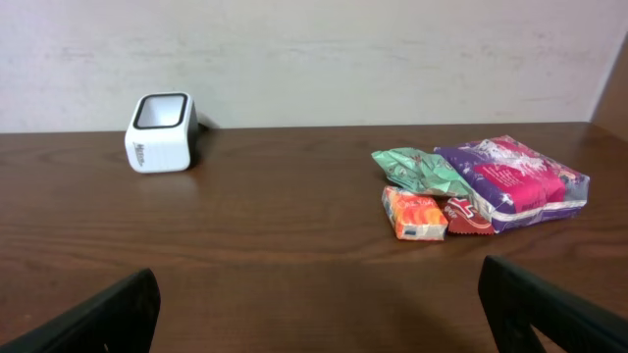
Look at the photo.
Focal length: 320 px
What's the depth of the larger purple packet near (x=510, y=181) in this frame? Around 339 millimetres
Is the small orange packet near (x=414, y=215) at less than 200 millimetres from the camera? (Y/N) N
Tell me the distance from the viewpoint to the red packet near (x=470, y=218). Around 340 millimetres
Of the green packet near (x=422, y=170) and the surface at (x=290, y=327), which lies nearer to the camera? The surface at (x=290, y=327)
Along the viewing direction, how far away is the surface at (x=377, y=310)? Around 274 millimetres
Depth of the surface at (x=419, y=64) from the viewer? Around 558 millimetres
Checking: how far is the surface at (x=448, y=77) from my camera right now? Around 571 millimetres
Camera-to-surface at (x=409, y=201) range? Around 357 millimetres
